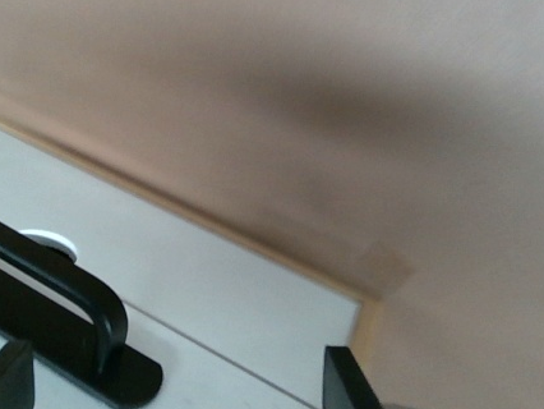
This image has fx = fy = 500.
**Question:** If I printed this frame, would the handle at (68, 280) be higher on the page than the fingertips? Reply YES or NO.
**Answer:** YES

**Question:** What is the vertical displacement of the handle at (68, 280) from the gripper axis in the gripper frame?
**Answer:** up 1.1 centimeters

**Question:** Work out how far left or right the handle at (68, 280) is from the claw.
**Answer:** left 5.0 centimeters

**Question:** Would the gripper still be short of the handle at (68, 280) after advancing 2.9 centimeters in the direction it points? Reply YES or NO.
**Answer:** YES

